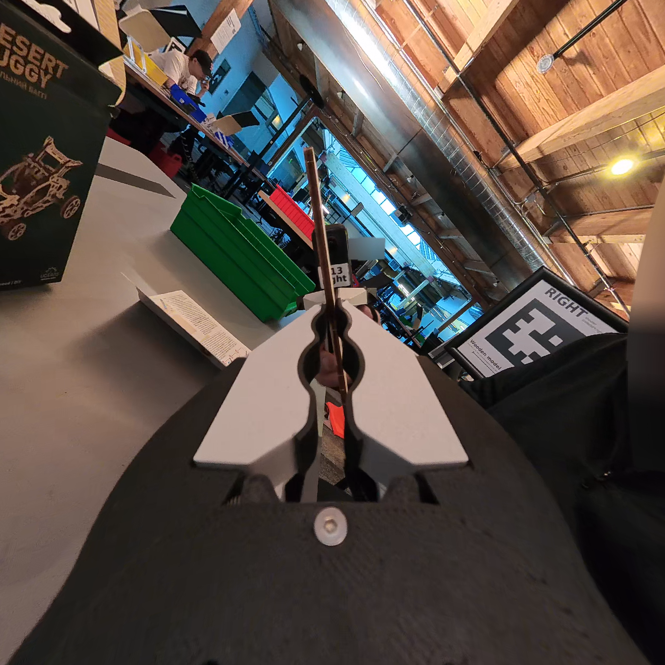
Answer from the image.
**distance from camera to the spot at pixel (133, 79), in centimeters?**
195.8

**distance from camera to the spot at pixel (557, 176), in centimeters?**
356.7

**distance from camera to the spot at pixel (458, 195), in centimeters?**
411.8

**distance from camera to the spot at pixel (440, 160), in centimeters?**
397.5

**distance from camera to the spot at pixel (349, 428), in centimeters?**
7.2

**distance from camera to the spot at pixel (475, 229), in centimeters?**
428.0

